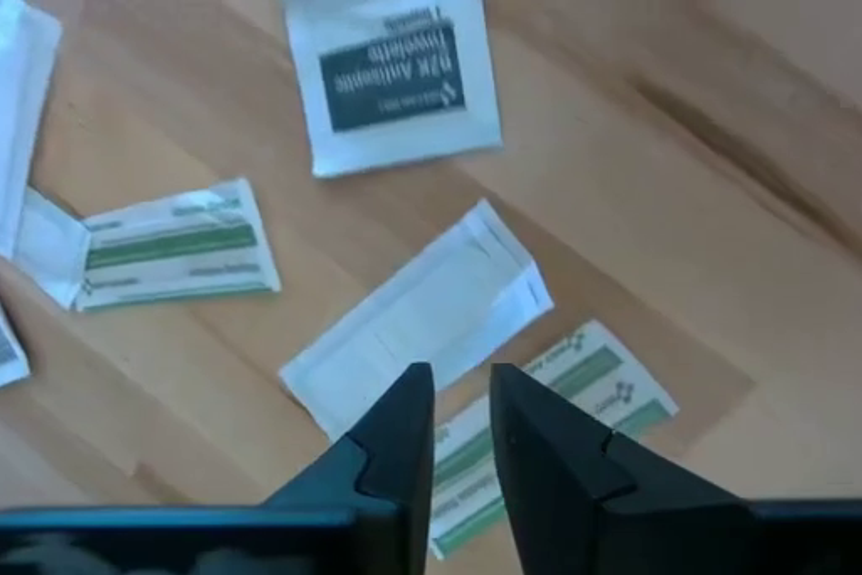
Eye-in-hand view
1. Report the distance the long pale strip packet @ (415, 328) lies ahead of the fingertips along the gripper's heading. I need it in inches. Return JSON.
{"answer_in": 2.0}
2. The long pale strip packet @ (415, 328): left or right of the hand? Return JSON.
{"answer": "left"}
